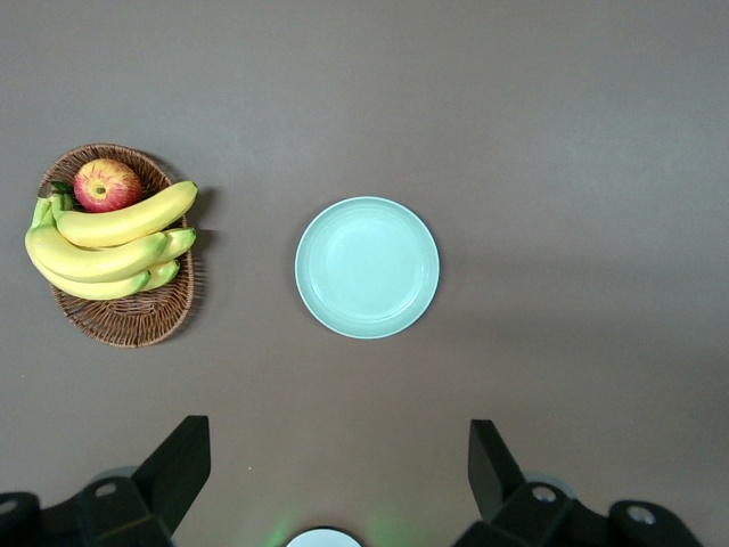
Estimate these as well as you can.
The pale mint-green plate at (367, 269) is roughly 20 cm across.
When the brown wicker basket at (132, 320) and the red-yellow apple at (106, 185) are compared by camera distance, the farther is the brown wicker basket.
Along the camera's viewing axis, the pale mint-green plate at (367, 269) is 63 cm out.
